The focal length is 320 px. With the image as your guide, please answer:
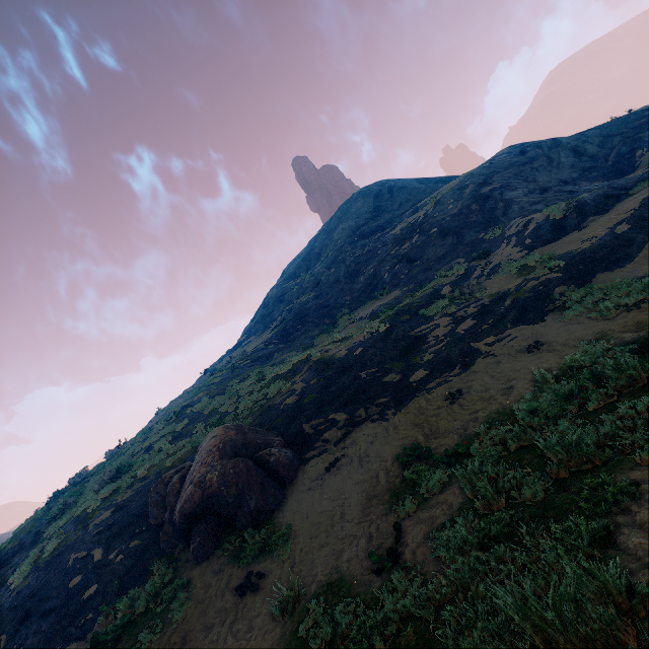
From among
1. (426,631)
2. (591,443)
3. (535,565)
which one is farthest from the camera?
(591,443)

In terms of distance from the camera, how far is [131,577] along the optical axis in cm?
974

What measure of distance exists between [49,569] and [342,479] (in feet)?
38.8

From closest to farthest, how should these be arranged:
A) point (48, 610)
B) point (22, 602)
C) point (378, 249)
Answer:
1. point (48, 610)
2. point (22, 602)
3. point (378, 249)

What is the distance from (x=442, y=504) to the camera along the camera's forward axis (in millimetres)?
5613

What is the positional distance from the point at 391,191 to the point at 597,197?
27.8 m

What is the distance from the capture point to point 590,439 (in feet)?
15.0

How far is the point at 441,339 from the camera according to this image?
1270cm

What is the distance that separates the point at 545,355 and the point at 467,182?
21092mm

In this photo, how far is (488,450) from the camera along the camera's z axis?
6066 mm

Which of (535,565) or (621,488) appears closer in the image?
(535,565)

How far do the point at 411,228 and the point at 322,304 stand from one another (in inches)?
385

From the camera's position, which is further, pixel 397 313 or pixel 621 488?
pixel 397 313

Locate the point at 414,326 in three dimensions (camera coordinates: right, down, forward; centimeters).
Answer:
(408, 7, 1477)

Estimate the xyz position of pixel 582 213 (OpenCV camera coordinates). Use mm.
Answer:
(12141, -5224, 15266)

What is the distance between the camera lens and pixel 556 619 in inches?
79.2

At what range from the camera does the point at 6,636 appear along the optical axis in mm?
10102

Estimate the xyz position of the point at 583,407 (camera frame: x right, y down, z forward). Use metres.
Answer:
(4.49, 1.43, 5.62)

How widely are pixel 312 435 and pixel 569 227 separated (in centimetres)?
1505

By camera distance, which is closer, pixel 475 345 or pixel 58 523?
pixel 475 345

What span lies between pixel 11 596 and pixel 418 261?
81.6ft

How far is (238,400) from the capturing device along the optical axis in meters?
17.9

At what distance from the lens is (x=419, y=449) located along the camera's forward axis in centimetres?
745
